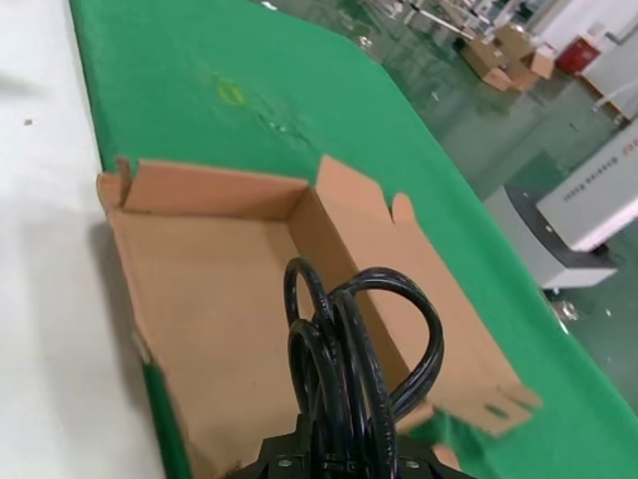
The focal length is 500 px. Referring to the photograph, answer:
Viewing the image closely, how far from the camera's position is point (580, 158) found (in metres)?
4.530

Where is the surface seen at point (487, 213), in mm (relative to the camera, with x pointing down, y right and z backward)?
(-41, 270, -801)

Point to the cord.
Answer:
[356, 366]

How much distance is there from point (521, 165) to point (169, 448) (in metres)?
3.763

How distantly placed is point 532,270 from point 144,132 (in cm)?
208.7

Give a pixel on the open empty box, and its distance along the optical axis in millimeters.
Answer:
(199, 265), 415 millimeters

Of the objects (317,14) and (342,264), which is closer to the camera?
(342,264)

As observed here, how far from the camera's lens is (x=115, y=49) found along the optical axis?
0.553 m

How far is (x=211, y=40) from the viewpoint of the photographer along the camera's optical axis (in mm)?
688

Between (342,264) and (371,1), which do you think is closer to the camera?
(342,264)

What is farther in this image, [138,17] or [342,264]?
[138,17]

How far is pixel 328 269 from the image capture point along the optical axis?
0.468m

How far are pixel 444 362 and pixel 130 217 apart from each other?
0.323 meters

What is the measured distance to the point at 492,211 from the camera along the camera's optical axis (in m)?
2.331

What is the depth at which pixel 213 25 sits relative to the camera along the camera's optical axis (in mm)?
724

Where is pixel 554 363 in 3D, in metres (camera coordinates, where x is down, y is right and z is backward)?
(0.155, 0.293, -0.615)

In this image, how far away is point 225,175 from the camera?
0.428 meters

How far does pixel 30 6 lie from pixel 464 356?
604mm

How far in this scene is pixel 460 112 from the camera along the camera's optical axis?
3748 millimetres
